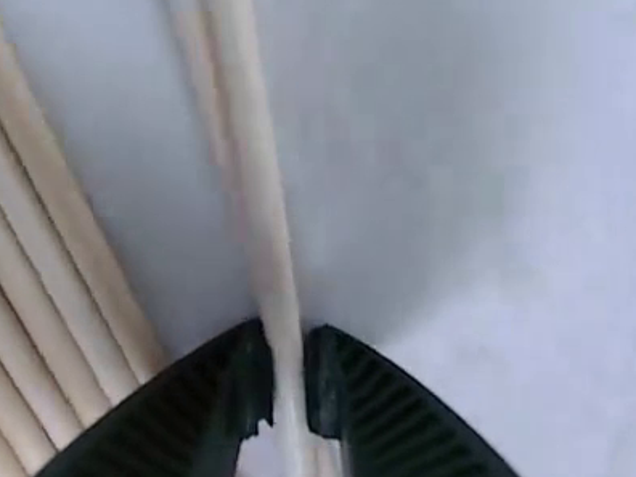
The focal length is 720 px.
The surface at (66, 44) appears at a camera distance of 10.7 cm.
distance from the surface at (244, 15) to the surface at (492, 199) is roughly 5.0 cm
distance from the surface at (379, 172) to the surface at (28, 79) is roughly 5.6 cm
Judging by eye, the surface at (191, 183) is 11.8 cm from the camera.
